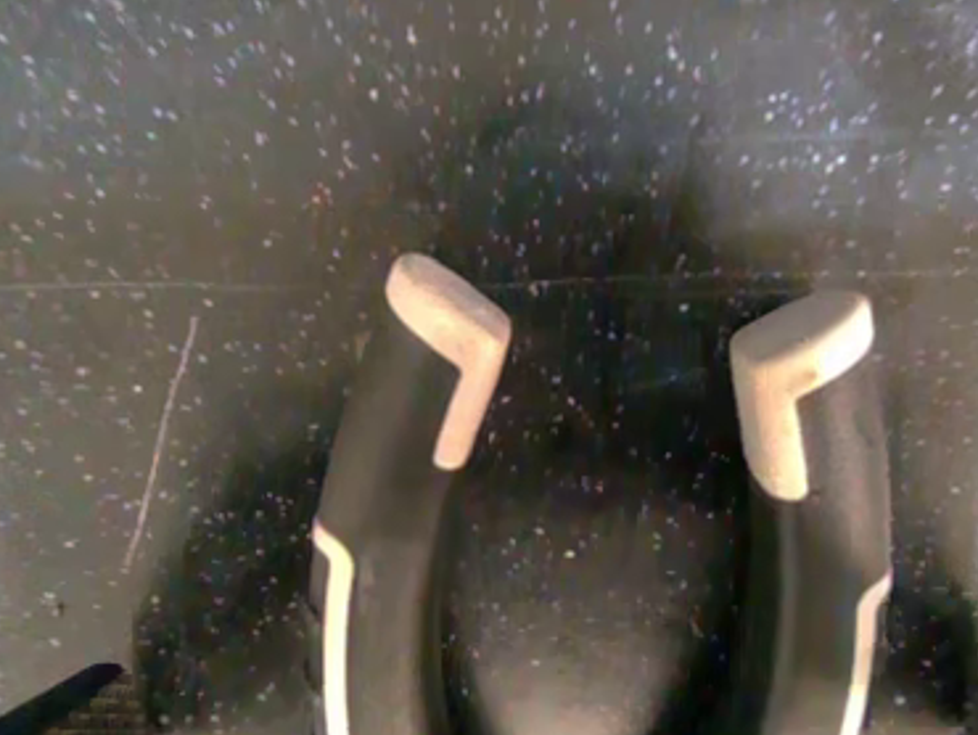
From the fingertips, the distance to the pliers at pixel x=392, y=582 comes to 3 cm.
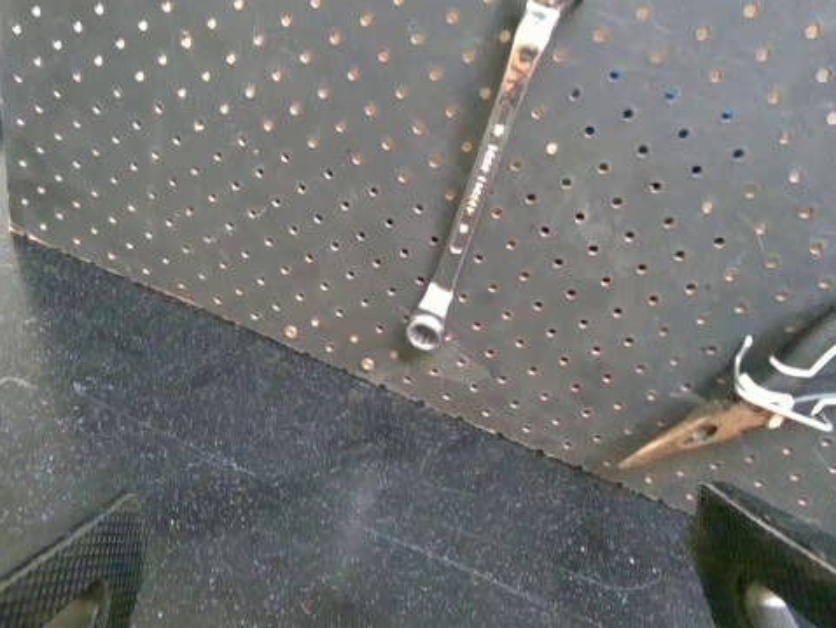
From the fingertips, the distance to the pliers at pixel x=808, y=345 comes to 23 cm.
